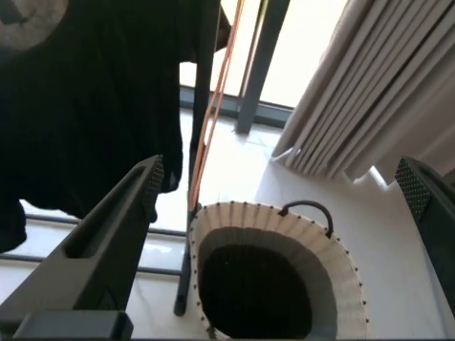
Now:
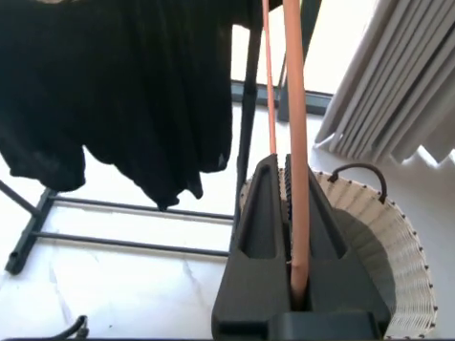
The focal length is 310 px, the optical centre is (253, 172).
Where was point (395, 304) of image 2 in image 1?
[336, 330]
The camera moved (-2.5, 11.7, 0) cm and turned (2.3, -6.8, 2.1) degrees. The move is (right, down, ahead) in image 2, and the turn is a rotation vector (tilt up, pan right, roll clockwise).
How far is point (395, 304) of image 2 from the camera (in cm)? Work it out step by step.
In image 1: (336, 330)
Lens distortion: small
Corrected for the turn = (336, 330) rotated by (-2.3, 6.8, -2.1) degrees = (386, 349)
Parallax in y = 349 - 304 = 45 px
Pixels from centre = 349 - 172 = 177 px
Depth = (focal length * move down - pixels from centre * move ahead) / parallax = (310 * 11.7 - 177 * 0) / 45 = (3627 - 0) / 45 = 3627 / 45 = 80.6 cm
